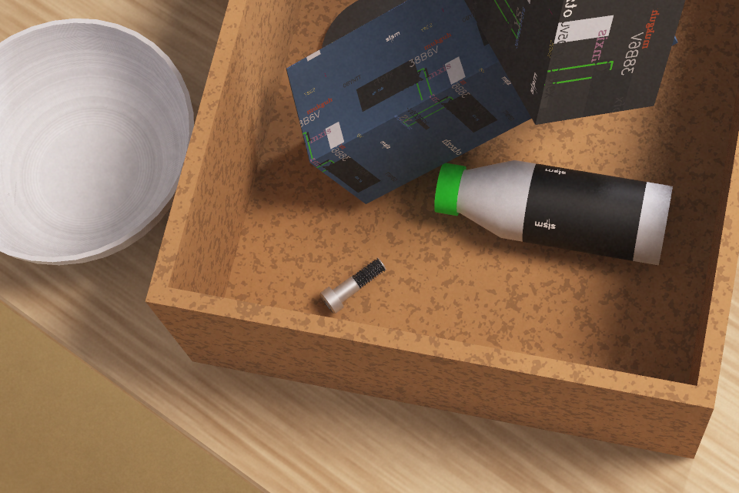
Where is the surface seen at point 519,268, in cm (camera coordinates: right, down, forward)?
(9.0, 1.3, 96.0)

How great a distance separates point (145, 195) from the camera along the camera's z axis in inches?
39.31

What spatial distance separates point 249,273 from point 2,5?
0.845ft

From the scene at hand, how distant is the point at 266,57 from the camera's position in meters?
0.973

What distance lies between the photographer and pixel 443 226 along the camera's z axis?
3.197ft

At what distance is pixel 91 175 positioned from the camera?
100.9 centimetres

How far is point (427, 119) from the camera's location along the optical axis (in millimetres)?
906

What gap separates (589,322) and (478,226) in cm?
8.9

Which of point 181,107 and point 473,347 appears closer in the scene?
point 473,347

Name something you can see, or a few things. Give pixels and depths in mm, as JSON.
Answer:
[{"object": "bolt", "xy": [351, 286], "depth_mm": 955}]

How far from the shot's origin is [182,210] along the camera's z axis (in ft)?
2.849

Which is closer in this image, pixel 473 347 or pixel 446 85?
pixel 473 347

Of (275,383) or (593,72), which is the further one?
(275,383)

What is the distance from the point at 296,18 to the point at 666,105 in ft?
0.789

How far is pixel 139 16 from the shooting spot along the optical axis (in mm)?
1048

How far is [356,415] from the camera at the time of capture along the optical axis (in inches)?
37.16

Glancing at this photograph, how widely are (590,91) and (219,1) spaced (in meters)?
0.316

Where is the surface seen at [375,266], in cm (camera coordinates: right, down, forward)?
(0.3, 1.2, 95.8)
